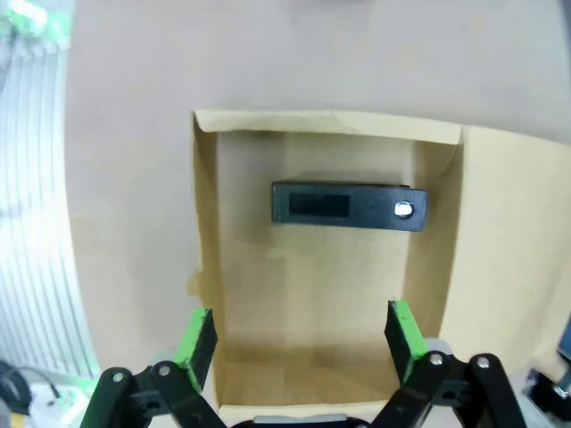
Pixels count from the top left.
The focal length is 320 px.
Prompt: Along its longest axis, how long is the stapler in cm? Use a full sentence.
Response: In the real world, the longest dimension of the stapler is about 12.9 centimetres.

Prompt: Give me the width of the stapler, please. (Unit: cm) Use a full sentence.
Response: The width of the stapler is 3.5 centimetres.

Prompt: Measure how far the stapler at column 348, row 206 and the box at column 207, row 267 are from each other. (Unit: cm) Use a full sentence.
Response: The real-world distance between the stapler and the box is approximately 12.1 centimetres.

